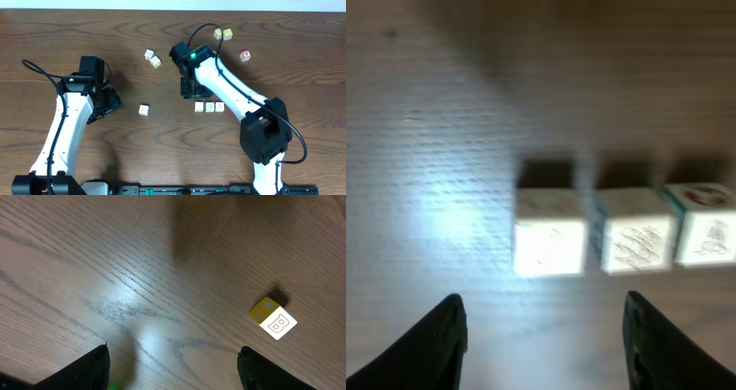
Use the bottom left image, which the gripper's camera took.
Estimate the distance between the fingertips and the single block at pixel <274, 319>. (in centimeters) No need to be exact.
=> 14
